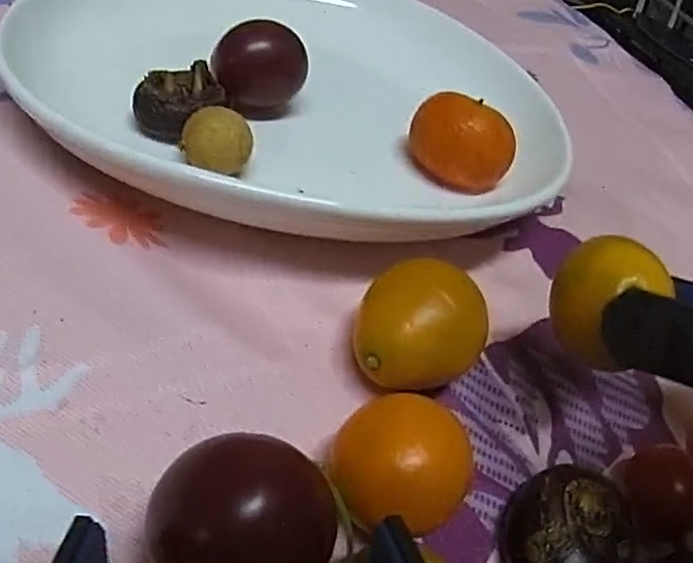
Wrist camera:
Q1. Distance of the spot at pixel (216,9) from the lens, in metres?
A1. 0.315 metres.

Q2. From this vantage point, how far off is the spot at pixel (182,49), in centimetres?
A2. 28.3 centimetres.

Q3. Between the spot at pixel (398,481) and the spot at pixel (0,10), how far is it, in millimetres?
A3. 318 millimetres.

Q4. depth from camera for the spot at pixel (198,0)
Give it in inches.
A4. 12.4 inches.

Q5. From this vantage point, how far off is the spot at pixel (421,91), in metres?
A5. 0.321 metres.

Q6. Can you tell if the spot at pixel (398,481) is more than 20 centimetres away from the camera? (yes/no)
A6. No.

